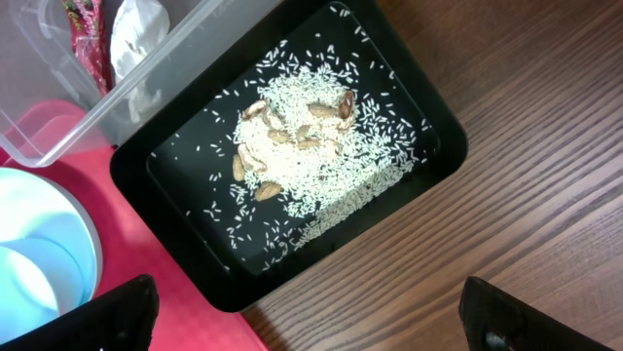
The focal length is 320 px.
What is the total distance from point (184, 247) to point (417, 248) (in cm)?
22.5

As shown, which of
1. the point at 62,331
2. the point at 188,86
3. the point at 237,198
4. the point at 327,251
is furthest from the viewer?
the point at 237,198

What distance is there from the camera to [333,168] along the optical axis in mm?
297

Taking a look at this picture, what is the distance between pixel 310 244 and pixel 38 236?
300mm

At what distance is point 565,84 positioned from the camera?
26.4 cm

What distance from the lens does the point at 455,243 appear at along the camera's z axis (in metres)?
0.299

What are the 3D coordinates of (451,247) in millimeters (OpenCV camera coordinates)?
(136, 69, 300)

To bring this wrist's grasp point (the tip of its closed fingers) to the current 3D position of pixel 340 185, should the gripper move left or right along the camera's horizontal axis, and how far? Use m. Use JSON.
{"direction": "right", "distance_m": 0.030}

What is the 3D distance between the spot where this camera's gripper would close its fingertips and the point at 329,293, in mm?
246

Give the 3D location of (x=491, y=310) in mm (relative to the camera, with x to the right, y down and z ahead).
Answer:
(46, 34, 79)

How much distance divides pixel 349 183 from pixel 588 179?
208 mm

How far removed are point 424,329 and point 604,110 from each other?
0.832 ft

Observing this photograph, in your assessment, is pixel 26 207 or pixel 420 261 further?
pixel 26 207

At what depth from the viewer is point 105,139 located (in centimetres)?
26.3

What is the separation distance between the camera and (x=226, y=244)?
1.065 feet

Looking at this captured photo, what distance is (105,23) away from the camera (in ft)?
0.943

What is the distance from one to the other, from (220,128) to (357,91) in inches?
5.27

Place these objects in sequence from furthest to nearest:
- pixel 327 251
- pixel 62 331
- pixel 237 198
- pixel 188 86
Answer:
pixel 237 198
pixel 327 251
pixel 188 86
pixel 62 331

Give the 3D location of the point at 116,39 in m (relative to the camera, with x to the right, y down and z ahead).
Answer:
(-0.160, -0.112, 0.260)

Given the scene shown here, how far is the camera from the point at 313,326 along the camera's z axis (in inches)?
13.07

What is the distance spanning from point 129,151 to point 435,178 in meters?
0.274

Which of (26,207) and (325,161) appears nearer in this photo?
(325,161)

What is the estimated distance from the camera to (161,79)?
230mm

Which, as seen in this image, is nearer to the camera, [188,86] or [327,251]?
[188,86]

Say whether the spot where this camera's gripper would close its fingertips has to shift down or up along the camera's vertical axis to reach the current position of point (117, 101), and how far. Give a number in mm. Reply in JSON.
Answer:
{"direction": "up", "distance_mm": 84}

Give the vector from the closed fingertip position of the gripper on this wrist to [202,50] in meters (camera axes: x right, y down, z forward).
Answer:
(-0.077, -0.125, 0.134)

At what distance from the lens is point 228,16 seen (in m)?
0.212
